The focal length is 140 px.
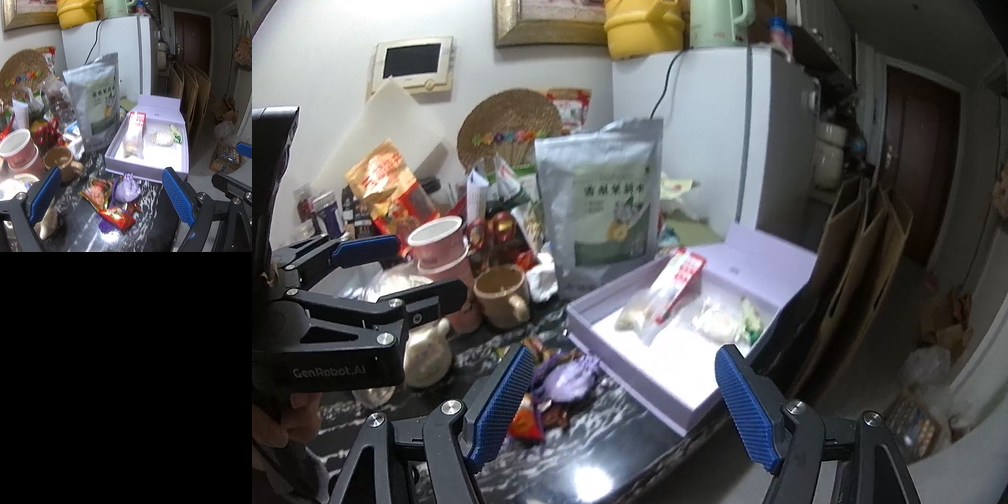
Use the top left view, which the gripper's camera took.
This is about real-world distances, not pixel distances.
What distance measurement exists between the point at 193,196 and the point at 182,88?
0.631 meters

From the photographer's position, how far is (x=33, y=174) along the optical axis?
239mm

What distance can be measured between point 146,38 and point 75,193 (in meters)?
0.658

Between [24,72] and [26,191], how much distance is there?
0.460 meters

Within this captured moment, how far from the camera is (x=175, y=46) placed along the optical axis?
2.744m

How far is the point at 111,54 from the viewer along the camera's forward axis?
37.3 centimetres

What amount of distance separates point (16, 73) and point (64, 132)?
306 mm

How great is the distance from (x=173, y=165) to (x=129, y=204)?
183mm

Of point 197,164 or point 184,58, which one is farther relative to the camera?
point 184,58

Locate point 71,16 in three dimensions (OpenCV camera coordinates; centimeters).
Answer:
(-26.2, -57.5, 50.2)

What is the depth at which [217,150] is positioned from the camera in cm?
116.4

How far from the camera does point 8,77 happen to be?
33.4cm

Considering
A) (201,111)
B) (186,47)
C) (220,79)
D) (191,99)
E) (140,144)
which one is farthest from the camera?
(186,47)

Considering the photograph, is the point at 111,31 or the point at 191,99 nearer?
the point at 111,31

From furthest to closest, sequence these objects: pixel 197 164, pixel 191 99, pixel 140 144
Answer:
1. pixel 197 164
2. pixel 191 99
3. pixel 140 144

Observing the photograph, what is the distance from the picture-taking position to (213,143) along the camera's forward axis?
1.487 m

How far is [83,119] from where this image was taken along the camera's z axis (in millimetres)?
363

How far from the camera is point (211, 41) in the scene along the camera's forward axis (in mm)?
2277

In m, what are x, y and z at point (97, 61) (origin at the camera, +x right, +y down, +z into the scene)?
(-0.074, -0.180, 0.343)

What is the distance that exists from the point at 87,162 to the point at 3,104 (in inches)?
19.38

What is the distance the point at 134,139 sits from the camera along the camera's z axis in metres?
0.426

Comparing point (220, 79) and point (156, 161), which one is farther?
point (220, 79)

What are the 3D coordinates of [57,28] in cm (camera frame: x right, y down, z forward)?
(-41.1, -62.6, 62.6)
